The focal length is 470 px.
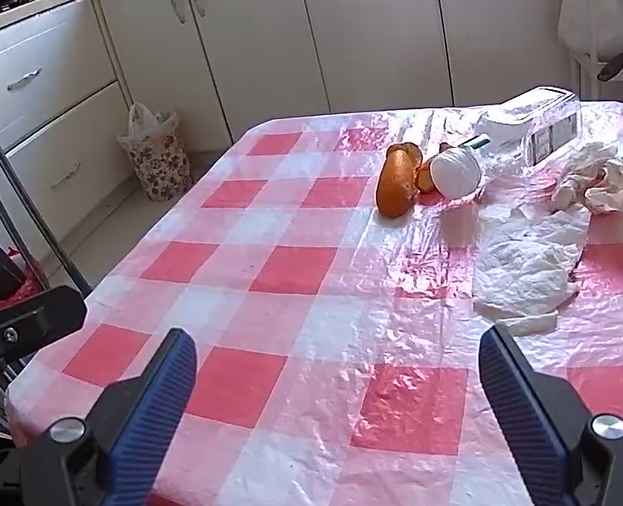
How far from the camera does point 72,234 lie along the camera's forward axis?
1369mm

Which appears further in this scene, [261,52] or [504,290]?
[261,52]

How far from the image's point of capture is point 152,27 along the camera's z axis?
134.2cm

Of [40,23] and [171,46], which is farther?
[171,46]

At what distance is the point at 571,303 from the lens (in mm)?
259

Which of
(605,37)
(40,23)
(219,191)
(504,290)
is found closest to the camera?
(504,290)

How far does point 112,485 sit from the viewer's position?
0.239 feet

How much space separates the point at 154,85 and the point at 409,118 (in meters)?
1.22

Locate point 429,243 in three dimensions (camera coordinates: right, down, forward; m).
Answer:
(0.089, -0.007, 0.348)

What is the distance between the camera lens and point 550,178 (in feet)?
1.22

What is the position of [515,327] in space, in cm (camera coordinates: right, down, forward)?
(11.9, 4.5, 25.5)

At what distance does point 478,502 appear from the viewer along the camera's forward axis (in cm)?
17.9

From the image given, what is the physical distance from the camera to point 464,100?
120.7 centimetres

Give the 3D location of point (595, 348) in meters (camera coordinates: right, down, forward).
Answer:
(0.158, 0.057, 0.226)

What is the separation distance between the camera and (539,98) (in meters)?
0.38

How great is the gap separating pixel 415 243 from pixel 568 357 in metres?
0.15

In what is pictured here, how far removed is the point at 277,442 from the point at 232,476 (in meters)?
0.03

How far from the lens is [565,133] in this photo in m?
0.37

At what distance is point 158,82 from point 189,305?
1.35 m

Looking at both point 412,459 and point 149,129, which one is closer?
point 412,459

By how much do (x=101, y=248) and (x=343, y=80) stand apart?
2.974ft

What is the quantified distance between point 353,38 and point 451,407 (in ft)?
3.88

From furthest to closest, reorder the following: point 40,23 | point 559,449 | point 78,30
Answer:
point 78,30, point 40,23, point 559,449
